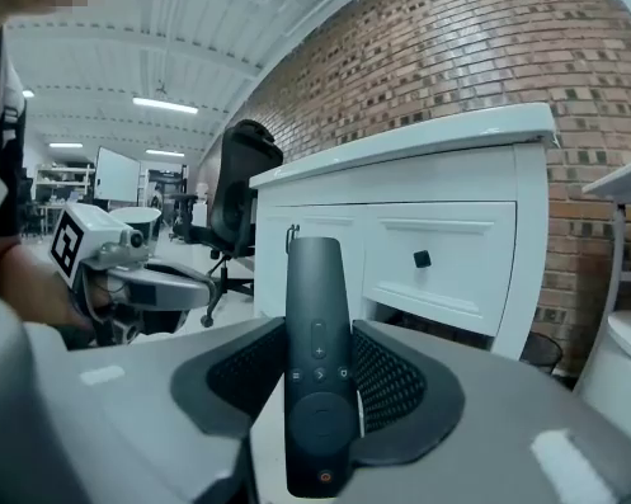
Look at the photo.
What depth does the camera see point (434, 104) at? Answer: roughly 60.9 centimeters
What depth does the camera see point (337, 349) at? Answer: roughly 10.3 centimeters
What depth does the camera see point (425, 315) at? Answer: roughly 33.7 centimeters
